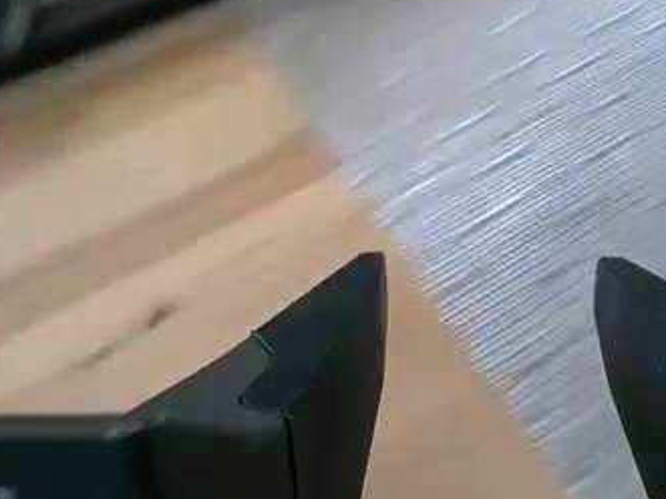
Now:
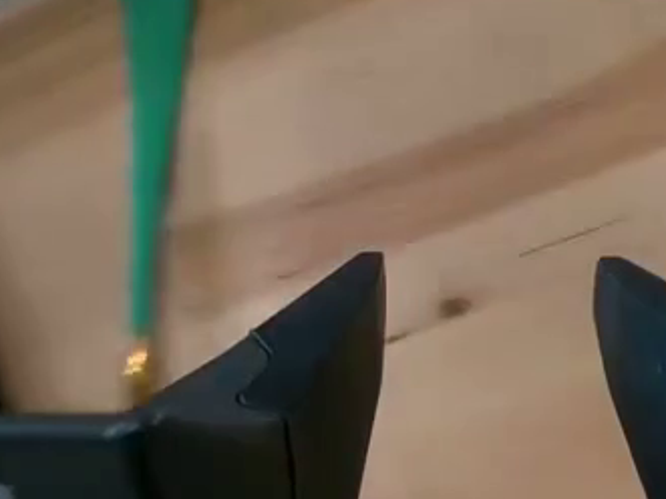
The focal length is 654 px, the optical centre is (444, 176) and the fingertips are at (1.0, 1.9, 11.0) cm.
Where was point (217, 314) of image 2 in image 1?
out of view
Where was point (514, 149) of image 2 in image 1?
[193, 212]
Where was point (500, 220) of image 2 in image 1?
[186, 256]
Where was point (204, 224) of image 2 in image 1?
out of view
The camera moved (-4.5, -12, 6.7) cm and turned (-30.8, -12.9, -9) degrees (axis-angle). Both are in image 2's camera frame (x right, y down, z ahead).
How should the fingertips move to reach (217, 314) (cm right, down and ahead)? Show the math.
In image 1: out of view, so can't triangulate
Depth by eye ≈ 16.6 cm
Right of the camera = (x - centre x) × depth / focal length = (217 - 444) × 16.6 / 654 = -5.8 cm
Down from the camera = (y - centre y) × depth / focal length = (314 - 176) × 16.6 / 654 = 3.5 cm
Offset = (right, down, depth) - fingertips = (-5.8, 3.5, 16.6) - (1.0, 1.9, 11.0) = (-6.8, 1.6, 5.6) cm
Is that point where the fingertips would close? no
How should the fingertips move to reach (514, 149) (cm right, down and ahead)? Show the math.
In image 1: (193, 212)
Lens distortion: small
With the camera's turn undone = (193, 212) rotated by (30.8, 12.9, 9) degrees = (358, -190)
Disparity in y = -190 - 149 = -339 px
Pixels from centre = -190 - 176 = -366 px
Depth = (focal length × move down - pixels from centre × move ahead) / disparity = (654 × (-12) - (-366) × 6.7) / (-339) = (-7848 - (-2452.2)) / (-339) = -5395.8 / (-339) = 15.9 cm
Right of the camera = (x - centre x) × depth / focal length = (514 - 444) × 15.9 / 654 = 1.7 cm
Down from the camera = (y - centre y) × depth / focal length = (149 - 176) × 15.9 / 654 = -0.7 cm
Offset = (right, down, depth) - fingertips = (1.7, -0.7, 15.9) - (1.0, 1.9, 11.0) = (0.7, -2.6, 4.9) cm
Is that point where the fingertips would close? no
